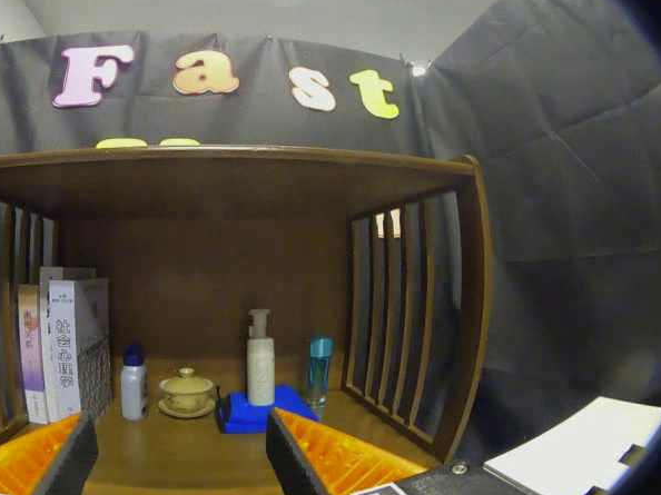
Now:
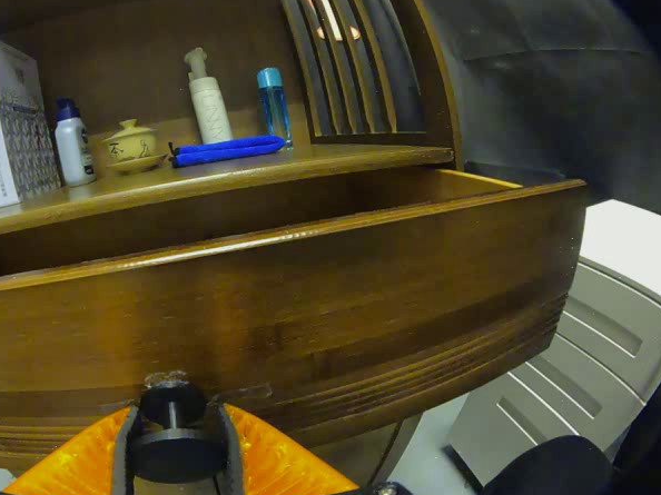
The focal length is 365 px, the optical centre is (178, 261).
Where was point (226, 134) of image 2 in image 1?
[270, 394]
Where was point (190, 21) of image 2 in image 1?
[262, 250]
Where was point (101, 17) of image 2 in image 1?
[178, 232]
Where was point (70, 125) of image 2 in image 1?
[135, 373]
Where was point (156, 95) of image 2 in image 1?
[214, 329]
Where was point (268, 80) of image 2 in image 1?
[320, 351]
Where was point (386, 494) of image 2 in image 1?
on the gripper
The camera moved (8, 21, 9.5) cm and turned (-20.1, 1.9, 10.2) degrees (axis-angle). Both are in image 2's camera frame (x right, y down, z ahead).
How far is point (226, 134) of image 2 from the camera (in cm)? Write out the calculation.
In image 1: (270, 394)
Lens distortion: too large to triangulate
Estimated depth ≈ 47.2 cm
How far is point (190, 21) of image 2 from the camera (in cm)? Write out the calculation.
In image 1: (262, 250)
Lens distortion: too large to triangulate
Estimated depth ≈ 48.3 cm
